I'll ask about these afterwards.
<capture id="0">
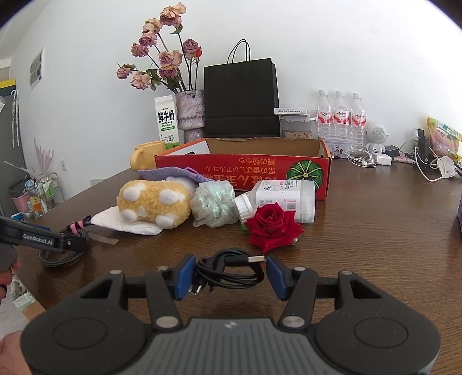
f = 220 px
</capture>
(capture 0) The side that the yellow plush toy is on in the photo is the left.
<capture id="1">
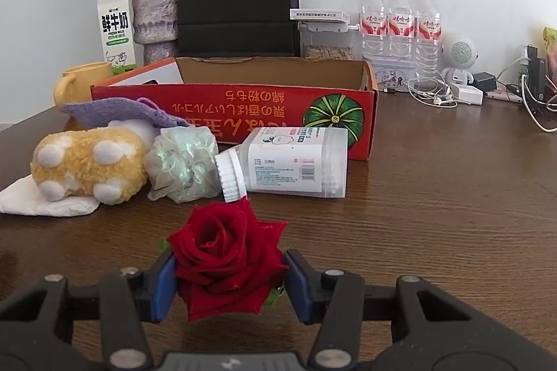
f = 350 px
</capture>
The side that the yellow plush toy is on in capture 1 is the left.
